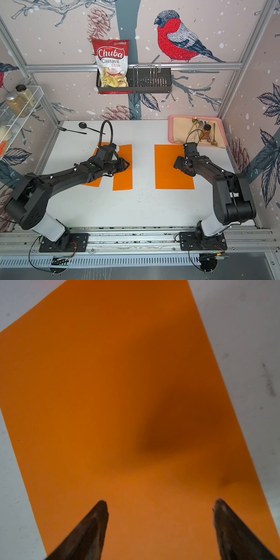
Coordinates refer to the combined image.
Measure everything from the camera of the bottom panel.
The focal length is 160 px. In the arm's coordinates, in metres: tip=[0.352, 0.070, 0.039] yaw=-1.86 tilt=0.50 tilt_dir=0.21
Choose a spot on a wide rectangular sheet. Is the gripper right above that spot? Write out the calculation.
Wide rectangular sheet: pixel (104, 401)
Spot straight below the gripper: (169, 486)
Offset right in the picture ≈ -0.056 m
Offset up in the picture ≈ 0.063 m
Picture right, in the arm's axes = (cos(yaw), sin(yaw)) = (cos(-1.86), sin(-1.86)) = (-0.285, -0.958)
Picture up, in the arm's axes = (-sin(yaw), cos(yaw)) = (0.958, -0.285)
Move = offset right × picture right + offset up × picture up = -0.056 × (-0.285, -0.958) + 0.063 × (0.958, -0.285) = (0.076, 0.036) m
Target = tip + move = (0.352, 0.070) + (0.076, 0.036) = (0.428, 0.106) m
Distance to move = √(0.076² + 0.036²) = 0.084 m
Lined up (within 0.02 m)? 0.084 ≥ 0.02, so no
